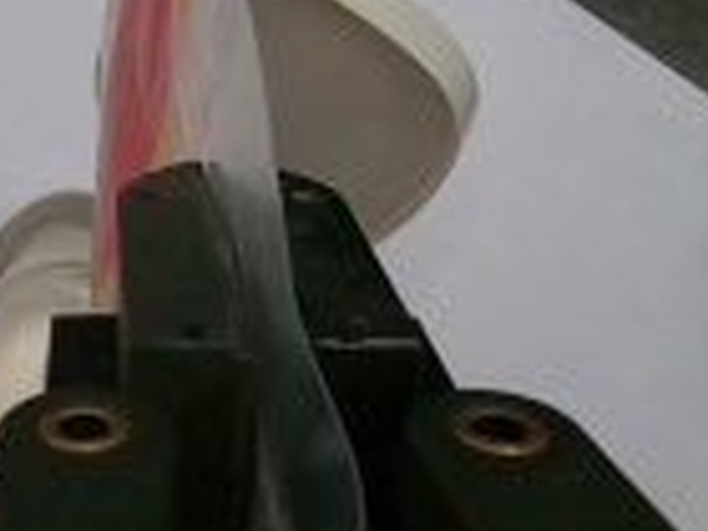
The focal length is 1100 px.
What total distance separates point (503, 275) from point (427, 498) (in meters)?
0.341

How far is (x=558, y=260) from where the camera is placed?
423 millimetres

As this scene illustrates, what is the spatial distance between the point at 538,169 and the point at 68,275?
224mm

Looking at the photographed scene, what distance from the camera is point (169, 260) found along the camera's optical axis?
0.094 m

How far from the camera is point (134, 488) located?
6.8 centimetres

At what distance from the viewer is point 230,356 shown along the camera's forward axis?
8.3cm

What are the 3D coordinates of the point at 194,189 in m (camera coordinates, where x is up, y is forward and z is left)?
(0.008, 0.111, 0.016)

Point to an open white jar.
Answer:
[17, 371]

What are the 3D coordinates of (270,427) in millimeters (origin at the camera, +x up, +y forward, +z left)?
(-13, 87, 7)

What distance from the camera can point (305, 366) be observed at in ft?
0.277

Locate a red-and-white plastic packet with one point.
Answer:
(169,17)

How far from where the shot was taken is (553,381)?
0.402 metres

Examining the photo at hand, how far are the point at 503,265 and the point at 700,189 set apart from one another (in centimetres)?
9.8

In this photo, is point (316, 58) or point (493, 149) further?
point (493, 149)

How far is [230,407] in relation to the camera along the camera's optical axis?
84 mm

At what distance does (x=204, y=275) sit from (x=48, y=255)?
0.568ft

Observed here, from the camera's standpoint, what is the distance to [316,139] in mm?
225

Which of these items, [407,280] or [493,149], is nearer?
[407,280]
